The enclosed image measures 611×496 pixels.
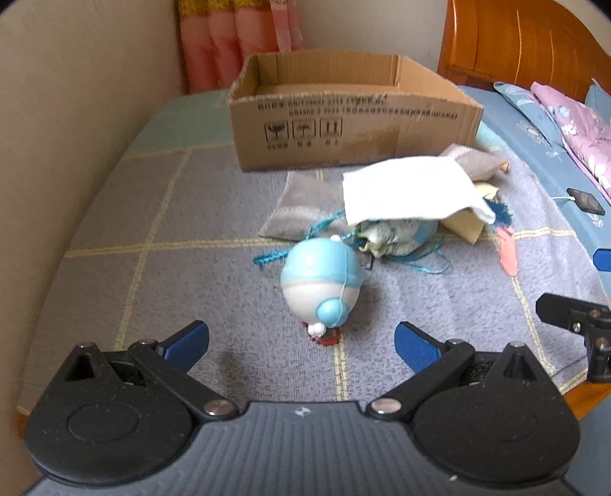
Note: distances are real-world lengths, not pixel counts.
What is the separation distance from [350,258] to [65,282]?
24.5 cm

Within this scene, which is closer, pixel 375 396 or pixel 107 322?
pixel 375 396

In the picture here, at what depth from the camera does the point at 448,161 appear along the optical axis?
8.61 inches

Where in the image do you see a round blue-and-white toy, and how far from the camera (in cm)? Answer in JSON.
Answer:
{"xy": [320, 284], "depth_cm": 14.4}

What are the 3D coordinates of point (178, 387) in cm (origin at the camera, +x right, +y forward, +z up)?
(-3.4, 6.6, -3.6)

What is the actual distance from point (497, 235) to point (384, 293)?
0.443 ft

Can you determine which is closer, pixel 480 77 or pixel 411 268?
pixel 411 268

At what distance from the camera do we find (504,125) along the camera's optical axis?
0.659m

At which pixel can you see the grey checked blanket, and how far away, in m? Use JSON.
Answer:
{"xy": [172, 213], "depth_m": 0.238}

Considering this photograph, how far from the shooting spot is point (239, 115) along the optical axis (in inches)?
8.53

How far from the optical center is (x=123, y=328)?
0.168 metres

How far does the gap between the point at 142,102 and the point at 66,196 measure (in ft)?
0.876

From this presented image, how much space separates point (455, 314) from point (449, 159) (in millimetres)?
140

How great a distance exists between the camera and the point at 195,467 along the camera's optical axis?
0.128ft

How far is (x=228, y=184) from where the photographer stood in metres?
0.260

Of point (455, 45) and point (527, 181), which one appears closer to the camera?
point (527, 181)

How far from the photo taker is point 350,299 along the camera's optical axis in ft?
0.494

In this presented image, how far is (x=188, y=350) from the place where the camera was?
11.5 centimetres

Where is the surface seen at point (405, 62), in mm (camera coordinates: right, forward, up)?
(170, 367, 320)
